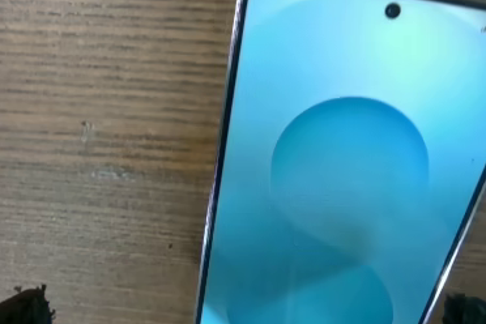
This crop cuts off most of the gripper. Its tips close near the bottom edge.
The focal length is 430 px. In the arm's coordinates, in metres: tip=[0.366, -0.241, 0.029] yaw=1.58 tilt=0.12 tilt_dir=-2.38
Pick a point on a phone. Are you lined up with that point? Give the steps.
Phone: pixel (382, 69)
Spot straight below the gripper: (262, 246)
Gap right in the image ≈ 0.027 m
Gap up in the image ≈ 0.052 m
Image right, in the arm's axes = (cos(yaw), sin(yaw)) = (cos(1.58), sin(1.58)) = (-0.009, 1.000)
Image up, in the arm's axes = (-sin(yaw), cos(yaw)) = (-1.000, -0.009)
Move = gap right × image right + gap up × image up = 0.027 × (-0.009, 1.000) + 0.052 × (-1.000, -0.009) = (-0.052, 0.027) m
New position = tip + move = (0.366, -0.241) + (-0.052, 0.027) = (0.314, -0.214) m
Distance to move = √((-0.052)² + 0.027²) = 0.059 m
Lined up (within 0.02 m)? 0.059 ≥ 0.02, so no
